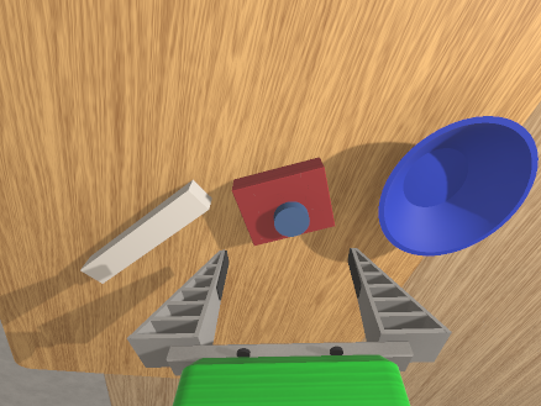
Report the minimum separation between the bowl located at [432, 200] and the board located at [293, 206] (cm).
3 centimetres
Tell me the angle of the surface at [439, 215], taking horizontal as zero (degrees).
43 degrees
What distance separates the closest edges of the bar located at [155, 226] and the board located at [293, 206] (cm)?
2 centimetres
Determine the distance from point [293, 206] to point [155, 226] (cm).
10 centimetres
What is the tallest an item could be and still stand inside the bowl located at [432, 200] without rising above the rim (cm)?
3 centimetres
